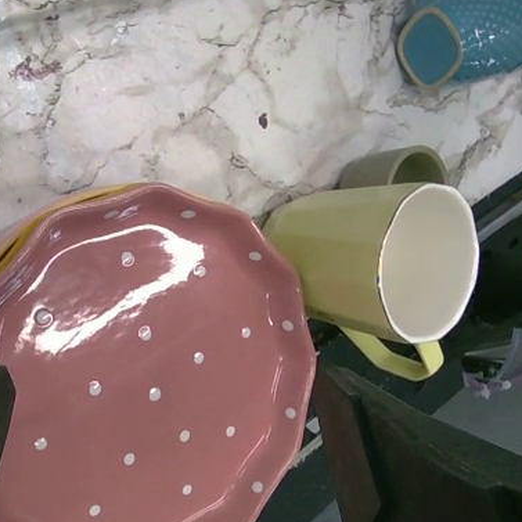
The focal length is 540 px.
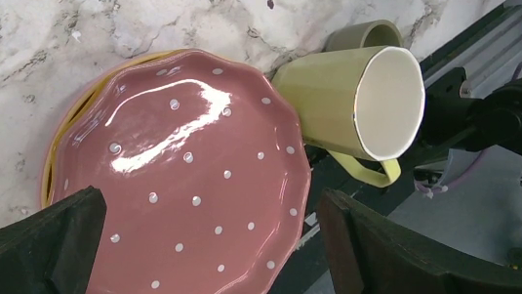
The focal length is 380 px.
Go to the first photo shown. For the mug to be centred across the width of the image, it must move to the left.
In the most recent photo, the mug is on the right.
